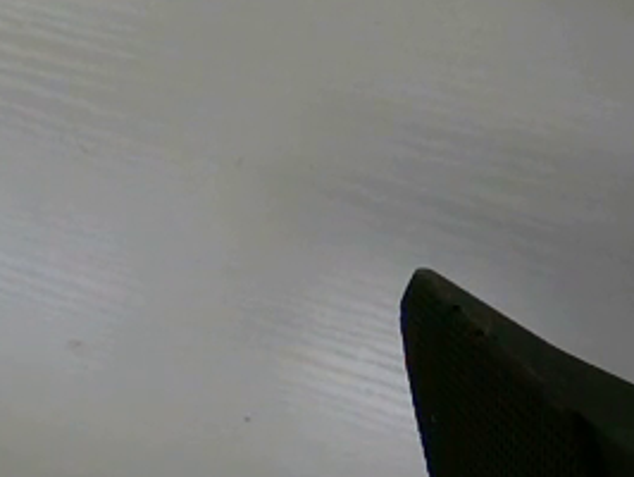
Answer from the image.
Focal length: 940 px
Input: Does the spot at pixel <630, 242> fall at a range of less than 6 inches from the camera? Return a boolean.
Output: false
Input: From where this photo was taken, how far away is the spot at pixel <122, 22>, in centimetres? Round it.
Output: Approximately 29 centimetres.
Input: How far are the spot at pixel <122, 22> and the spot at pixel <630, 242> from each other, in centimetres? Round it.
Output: I'd say 18 centimetres.
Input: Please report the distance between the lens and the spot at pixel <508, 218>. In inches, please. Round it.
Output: I'd say 12 inches.
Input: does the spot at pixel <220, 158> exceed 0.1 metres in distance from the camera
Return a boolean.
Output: true
